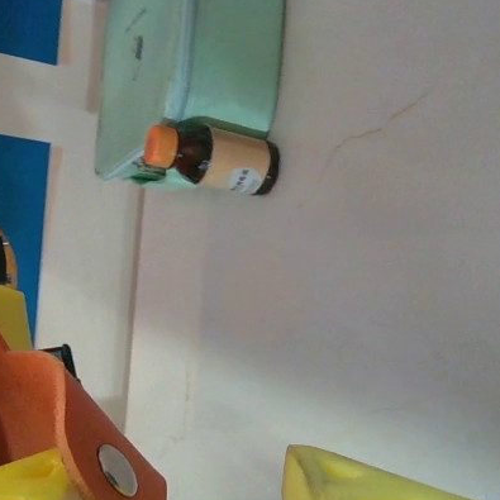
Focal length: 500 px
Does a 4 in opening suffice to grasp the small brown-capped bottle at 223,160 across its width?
yes
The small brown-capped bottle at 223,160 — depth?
That's 36.2 cm.
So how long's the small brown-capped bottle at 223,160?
Maybe 10.4 cm.
